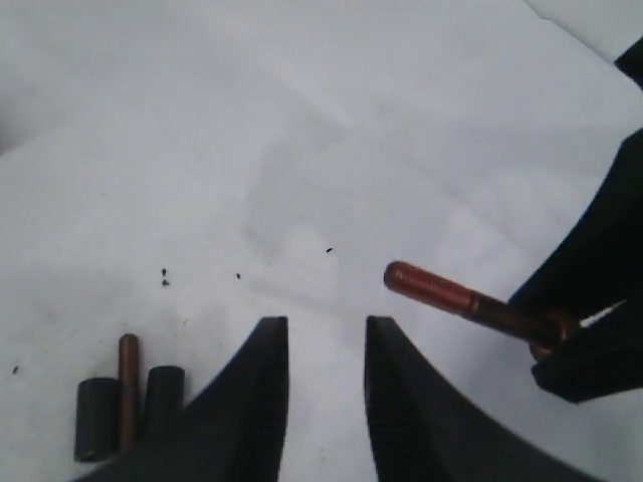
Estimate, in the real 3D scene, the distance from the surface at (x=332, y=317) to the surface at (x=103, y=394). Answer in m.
about 0.126 metres
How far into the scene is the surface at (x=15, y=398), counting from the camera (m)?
about 0.231 metres
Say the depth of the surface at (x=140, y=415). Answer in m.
about 0.234 metres
